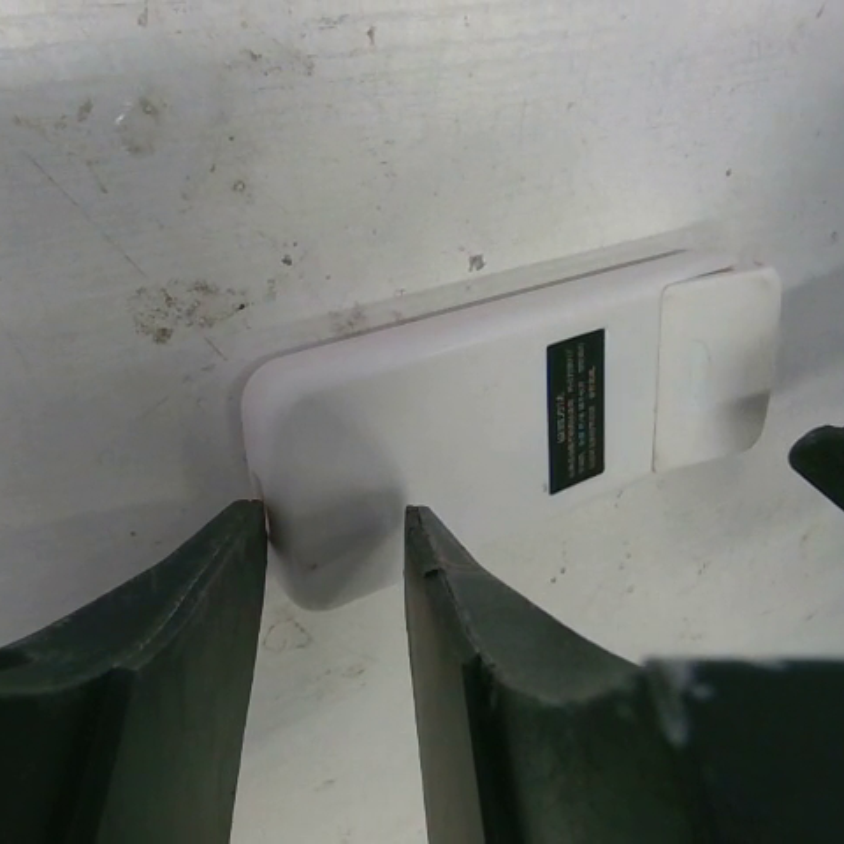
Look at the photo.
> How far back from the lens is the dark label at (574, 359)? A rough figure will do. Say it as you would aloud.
One hundred sixty-eight millimetres.
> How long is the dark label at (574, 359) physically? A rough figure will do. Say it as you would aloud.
Thirty-five millimetres.
